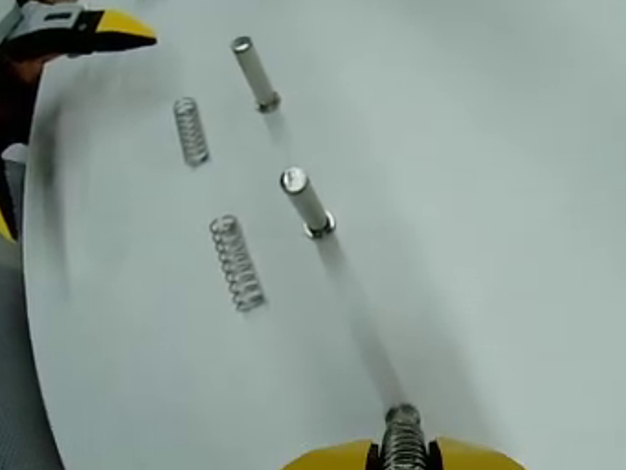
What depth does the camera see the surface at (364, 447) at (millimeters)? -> Around 98 millimeters.
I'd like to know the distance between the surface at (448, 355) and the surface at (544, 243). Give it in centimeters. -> Close to 7.9 centimeters.
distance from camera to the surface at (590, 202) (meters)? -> 0.180 meters, roughly.
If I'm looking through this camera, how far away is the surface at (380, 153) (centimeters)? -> It's 21.5 centimeters away.
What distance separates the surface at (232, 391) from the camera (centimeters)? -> Somewhere near 18.9 centimeters.
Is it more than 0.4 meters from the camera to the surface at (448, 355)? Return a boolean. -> False
